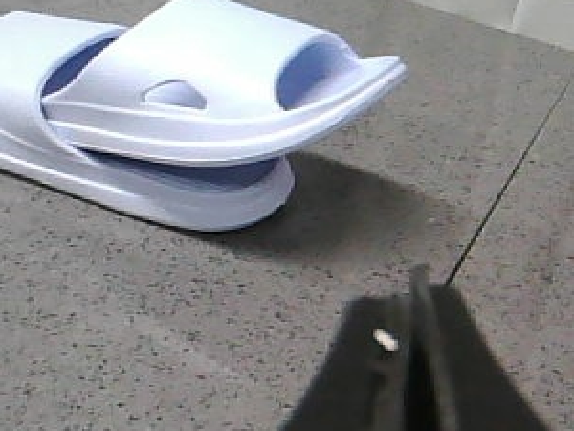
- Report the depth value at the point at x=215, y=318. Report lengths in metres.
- About 0.416 m.
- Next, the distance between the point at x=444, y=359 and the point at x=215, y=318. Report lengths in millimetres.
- About 326 mm, straight-line.
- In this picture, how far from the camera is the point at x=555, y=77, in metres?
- Close to 0.697 m.
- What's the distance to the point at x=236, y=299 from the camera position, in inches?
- It's 16.9 in away.
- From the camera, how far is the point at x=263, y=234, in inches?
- I'd say 18.6 in.
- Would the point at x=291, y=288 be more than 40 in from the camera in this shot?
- No
